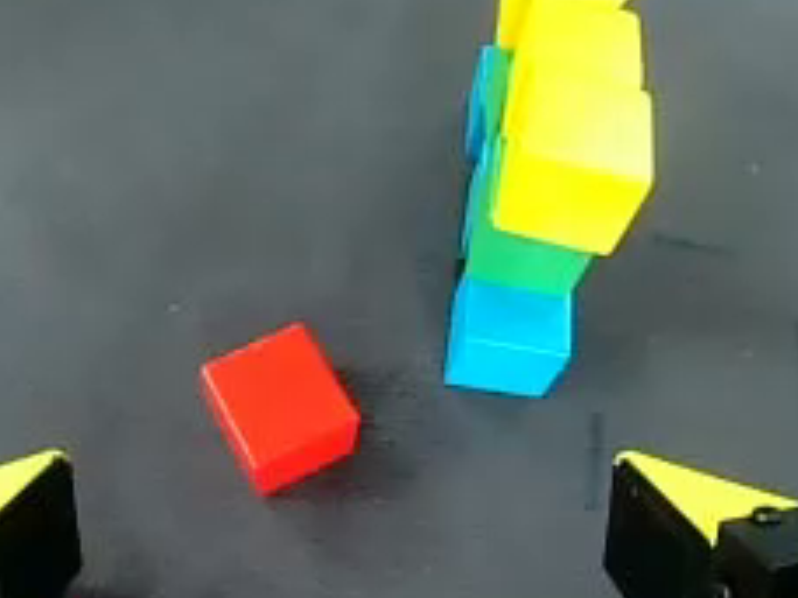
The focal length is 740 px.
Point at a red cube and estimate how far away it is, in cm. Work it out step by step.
Location: (281, 407)
Opposite edges: (226, 436), (337, 377)
Span in the image = √((337 − 226)² + (436 − 377)²) = 126 px
Actual span ≈ 3.1 cm
Depth = focal length × actual span ÷ span in the image = 740 × 3.1 ÷ 126 = 18.2 cm
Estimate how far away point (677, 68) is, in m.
0.311
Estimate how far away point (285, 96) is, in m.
0.280
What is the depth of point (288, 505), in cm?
18.9
